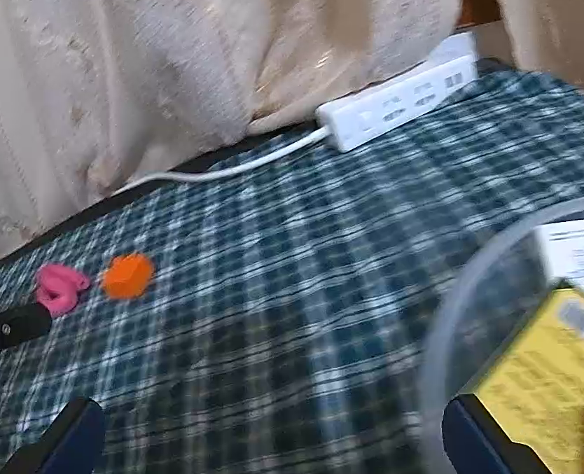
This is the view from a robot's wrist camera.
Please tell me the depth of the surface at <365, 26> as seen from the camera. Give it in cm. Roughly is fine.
35 centimeters.
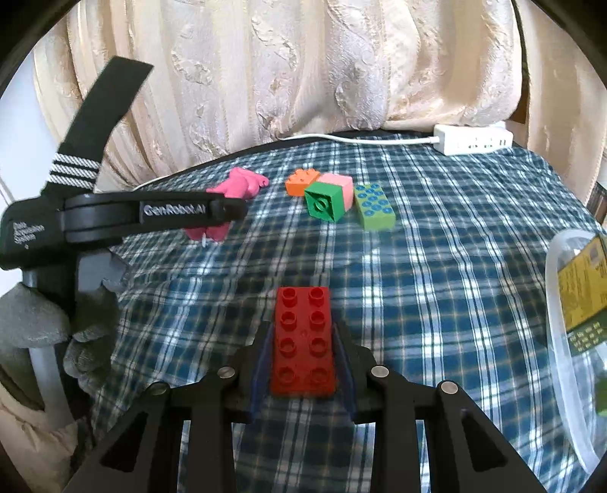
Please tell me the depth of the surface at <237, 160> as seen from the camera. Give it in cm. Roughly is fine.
41 centimeters.
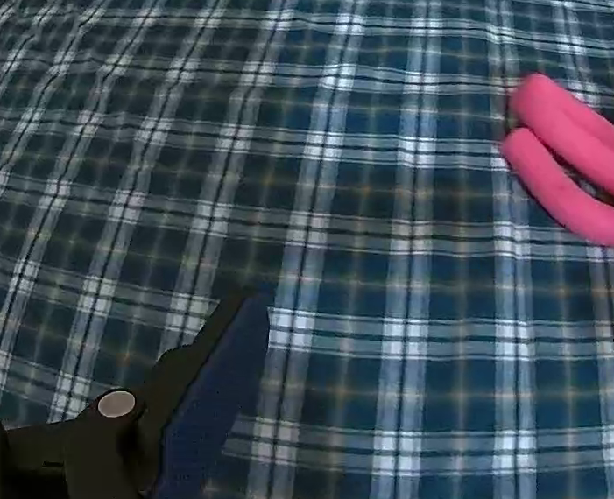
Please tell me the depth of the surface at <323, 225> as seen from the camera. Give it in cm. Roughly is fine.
20 centimeters.
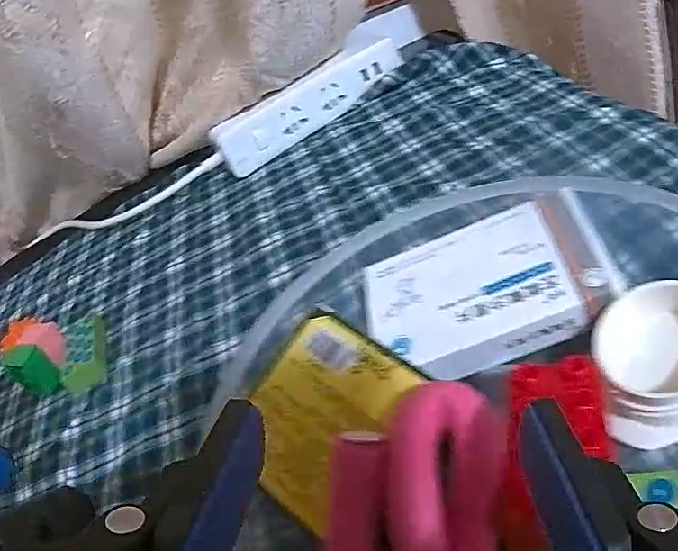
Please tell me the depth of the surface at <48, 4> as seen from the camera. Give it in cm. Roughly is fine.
38 centimeters.
